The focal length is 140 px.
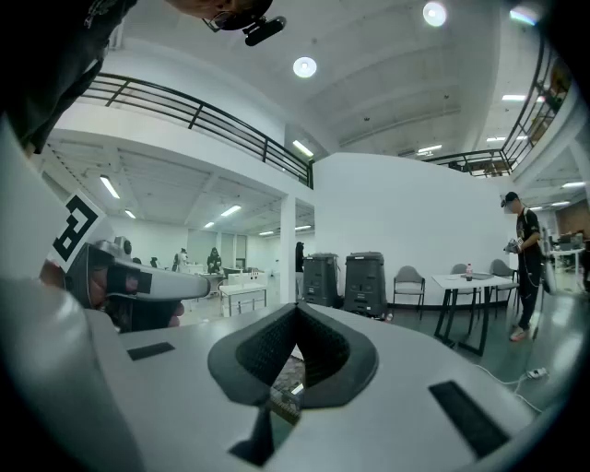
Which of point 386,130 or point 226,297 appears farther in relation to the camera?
point 386,130

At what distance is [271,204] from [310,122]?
120.75 inches

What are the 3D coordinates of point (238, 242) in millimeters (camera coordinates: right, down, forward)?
(-2705, 393, 6233)

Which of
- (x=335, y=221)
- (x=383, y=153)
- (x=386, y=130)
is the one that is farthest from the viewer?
(x=383, y=153)

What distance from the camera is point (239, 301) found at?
6.605 feet

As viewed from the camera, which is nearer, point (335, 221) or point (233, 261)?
point (335, 221)

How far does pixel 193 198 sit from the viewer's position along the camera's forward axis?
3177mm

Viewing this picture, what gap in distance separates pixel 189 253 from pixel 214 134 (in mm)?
5108

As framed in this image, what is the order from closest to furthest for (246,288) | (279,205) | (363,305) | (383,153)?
(363,305), (246,288), (279,205), (383,153)

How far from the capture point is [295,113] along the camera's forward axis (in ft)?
10.913

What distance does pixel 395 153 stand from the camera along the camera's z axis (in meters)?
5.300

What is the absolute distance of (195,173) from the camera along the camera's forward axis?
2.239 metres

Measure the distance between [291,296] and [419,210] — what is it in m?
2.857

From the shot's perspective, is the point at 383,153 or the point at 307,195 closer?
the point at 307,195

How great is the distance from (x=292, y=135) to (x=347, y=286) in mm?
5252

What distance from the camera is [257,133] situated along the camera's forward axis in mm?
2505

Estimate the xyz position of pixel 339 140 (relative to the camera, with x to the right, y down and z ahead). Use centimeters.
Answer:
(189.5, -410.0, 527.2)

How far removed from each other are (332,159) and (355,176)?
2.757 ft

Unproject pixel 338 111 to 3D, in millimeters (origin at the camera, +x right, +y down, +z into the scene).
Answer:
(1505, -4372, 3870)

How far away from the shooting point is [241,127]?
7.598ft

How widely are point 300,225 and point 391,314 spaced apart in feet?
13.868

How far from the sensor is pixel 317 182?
3471 mm

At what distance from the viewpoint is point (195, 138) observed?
1.543 meters
